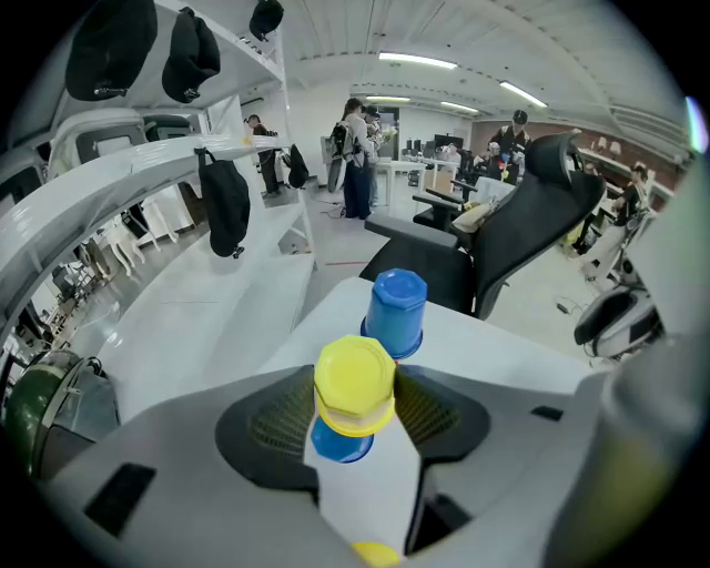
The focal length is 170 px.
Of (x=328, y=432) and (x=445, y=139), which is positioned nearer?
(x=328, y=432)

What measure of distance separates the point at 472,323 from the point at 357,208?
2.400 m

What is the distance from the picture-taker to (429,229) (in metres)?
0.396

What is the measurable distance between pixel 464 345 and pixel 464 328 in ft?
0.113

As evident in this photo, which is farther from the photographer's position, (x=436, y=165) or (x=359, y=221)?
(x=436, y=165)

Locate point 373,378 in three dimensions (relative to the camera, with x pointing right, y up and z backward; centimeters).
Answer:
(1.3, -6.4, -10.1)

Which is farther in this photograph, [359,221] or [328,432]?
[359,221]

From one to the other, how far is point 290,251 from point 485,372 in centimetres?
159.6

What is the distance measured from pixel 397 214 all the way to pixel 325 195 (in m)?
1.964

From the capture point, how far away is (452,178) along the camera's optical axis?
10.788 ft

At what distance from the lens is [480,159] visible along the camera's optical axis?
10.172 ft

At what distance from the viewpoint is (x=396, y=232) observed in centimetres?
38.3

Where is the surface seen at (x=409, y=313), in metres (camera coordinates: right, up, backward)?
(0.047, -0.025, -0.133)

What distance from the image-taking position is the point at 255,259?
0.544 metres

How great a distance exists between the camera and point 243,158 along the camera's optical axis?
99.0 centimetres

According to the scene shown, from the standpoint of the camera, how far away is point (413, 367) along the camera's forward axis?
98mm

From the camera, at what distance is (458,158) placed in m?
3.180

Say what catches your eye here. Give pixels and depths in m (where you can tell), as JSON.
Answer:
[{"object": "blue cup", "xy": [338, 443]}, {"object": "yellow cup", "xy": [353, 381], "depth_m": 0.100}]
